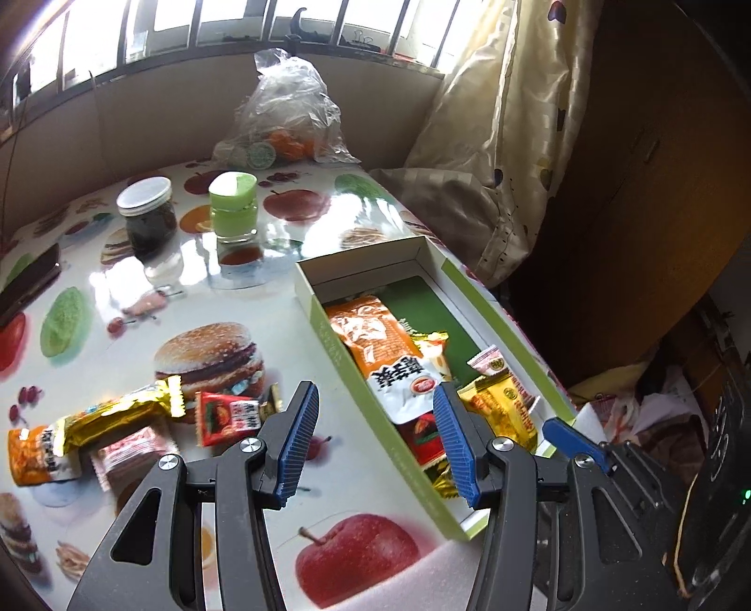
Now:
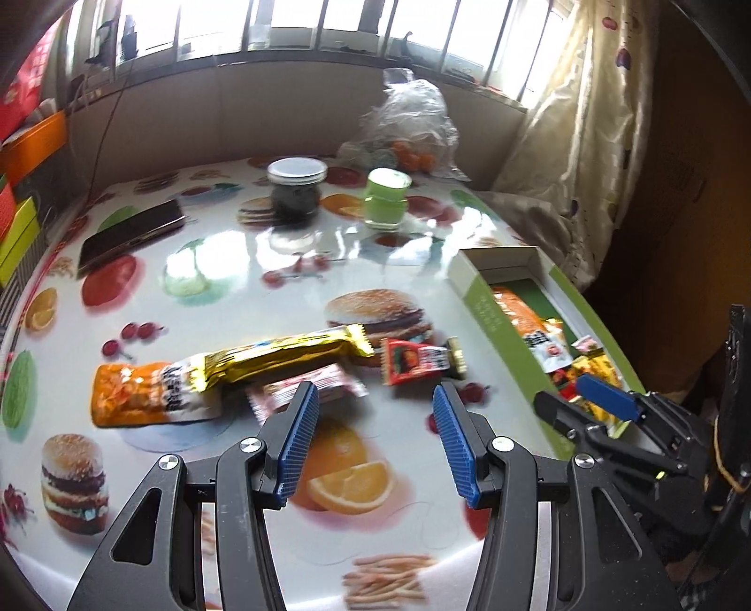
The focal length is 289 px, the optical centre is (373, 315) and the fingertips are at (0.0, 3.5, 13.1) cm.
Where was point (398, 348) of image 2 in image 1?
[211, 403]
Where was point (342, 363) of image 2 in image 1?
[157, 424]
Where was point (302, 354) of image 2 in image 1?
[121, 418]
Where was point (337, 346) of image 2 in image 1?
[148, 407]
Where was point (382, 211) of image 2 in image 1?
[228, 224]
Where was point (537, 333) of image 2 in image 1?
[402, 362]
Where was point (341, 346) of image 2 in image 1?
[152, 407]
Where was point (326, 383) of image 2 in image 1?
[137, 450]
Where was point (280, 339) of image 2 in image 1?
[104, 404]
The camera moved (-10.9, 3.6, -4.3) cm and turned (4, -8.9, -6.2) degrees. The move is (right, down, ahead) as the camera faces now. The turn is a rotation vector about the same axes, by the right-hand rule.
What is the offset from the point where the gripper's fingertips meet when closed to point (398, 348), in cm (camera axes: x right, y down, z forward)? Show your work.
Same point in image 1: (211, 403)
Lens distortion: too large to triangulate
Estimated depth ≈ 22.2 cm
Right of the camera = (x - centre x) × depth / focal length = (398 - 373) × 22.2 / 289 = 1.9 cm
Down from the camera = (y - centre y) × depth / focal length = (348 - 315) × 22.2 / 289 = 2.5 cm
Offset = (right, down, depth) - fingertips = (1.9, 2.5, 22.2) - (0.0, 3.5, 13.1) = (1.9, -1.0, 9.1) cm
Between the fingers? no
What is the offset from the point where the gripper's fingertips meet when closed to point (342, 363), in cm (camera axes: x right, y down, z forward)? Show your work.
Same point in image 1: (157, 424)
Lens distortion: too large to triangulate
Estimated depth ≈ 20.6 cm
Right of the camera = (x - centre x) × depth / focal length = (342 - 373) × 20.6 / 289 = -2.2 cm
Down from the camera = (y - centre y) × depth / focal length = (363 - 315) × 20.6 / 289 = 3.4 cm
Offset = (right, down, depth) - fingertips = (-2.2, 3.4, 20.6) - (0.0, 3.5, 13.1) = (-2.2, -0.1, 7.5) cm
Between the fingers? no
